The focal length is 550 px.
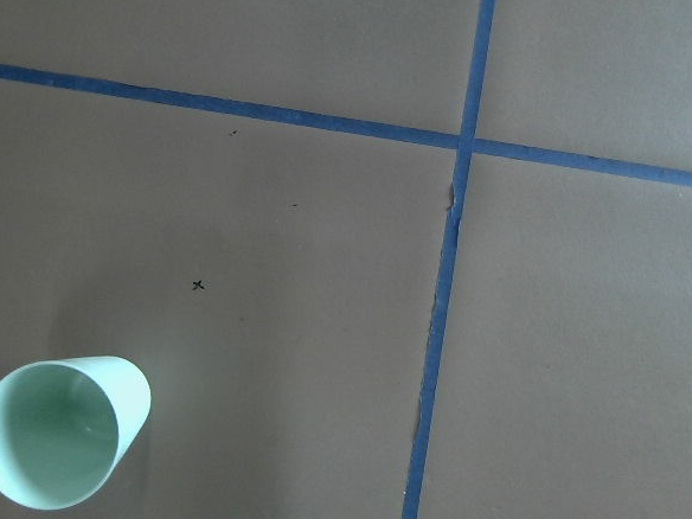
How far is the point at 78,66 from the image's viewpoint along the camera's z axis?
1.207 feet

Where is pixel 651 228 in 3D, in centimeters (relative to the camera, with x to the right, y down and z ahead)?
(21.1, -2.2, 38.3)

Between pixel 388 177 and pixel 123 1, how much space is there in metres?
0.218

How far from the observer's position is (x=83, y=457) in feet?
1.091

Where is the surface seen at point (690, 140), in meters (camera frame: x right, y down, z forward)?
(0.240, -0.083, 0.384)

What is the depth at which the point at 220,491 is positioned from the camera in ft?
1.209

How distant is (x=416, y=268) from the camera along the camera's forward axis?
1.233 feet

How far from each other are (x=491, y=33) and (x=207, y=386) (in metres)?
0.311

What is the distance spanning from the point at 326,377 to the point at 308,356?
0.062 ft

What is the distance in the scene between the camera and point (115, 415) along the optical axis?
11.43 inches

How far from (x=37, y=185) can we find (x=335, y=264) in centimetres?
20.9

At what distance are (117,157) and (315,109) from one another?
138mm

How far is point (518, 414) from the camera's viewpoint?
0.377m

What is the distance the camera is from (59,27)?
36.8 centimetres

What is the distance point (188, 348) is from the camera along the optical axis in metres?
0.369

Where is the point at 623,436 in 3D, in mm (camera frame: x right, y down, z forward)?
(190, 121, 380)

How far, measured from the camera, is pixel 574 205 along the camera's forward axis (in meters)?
0.381

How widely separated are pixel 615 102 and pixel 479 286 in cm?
16.0
